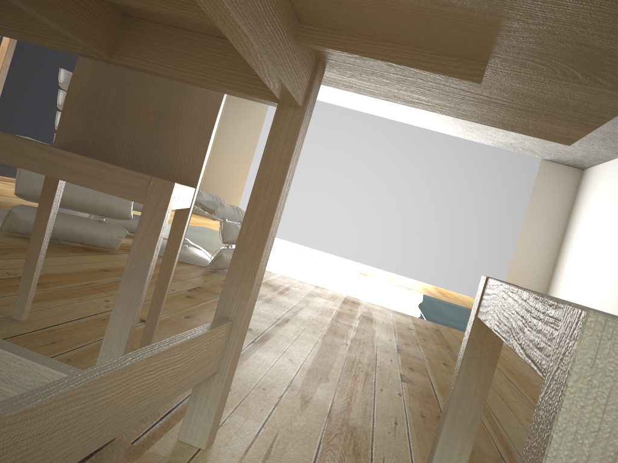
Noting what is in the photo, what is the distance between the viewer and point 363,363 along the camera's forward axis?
76.6 inches

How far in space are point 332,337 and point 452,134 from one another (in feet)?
23.3

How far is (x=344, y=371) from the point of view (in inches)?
69.2

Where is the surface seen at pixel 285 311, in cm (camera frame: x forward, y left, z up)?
(250, 11, -45)

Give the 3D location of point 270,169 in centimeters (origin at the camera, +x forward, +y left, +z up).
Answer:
(95, 7, 8)

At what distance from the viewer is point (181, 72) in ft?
3.28

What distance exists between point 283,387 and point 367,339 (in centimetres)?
107

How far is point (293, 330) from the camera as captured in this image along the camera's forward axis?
214 cm

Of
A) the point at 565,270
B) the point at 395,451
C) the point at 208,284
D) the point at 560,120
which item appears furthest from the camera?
the point at 565,270

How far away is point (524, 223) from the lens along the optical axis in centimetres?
856

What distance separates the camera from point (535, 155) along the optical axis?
8.48 metres

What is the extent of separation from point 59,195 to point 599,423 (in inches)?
50.8

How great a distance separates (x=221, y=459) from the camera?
93 centimetres

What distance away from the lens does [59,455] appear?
1.64 feet

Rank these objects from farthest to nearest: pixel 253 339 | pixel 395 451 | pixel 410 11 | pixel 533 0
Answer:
pixel 253 339 → pixel 395 451 → pixel 410 11 → pixel 533 0

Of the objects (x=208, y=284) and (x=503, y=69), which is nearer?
(x=503, y=69)

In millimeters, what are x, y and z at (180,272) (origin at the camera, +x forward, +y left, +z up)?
(2737, 656, -291)

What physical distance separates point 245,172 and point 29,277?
795cm

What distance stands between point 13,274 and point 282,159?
4.08 ft

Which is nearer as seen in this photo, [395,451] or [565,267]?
[395,451]

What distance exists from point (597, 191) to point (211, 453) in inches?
314

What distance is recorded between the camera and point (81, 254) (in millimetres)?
2411

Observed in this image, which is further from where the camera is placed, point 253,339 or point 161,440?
point 253,339
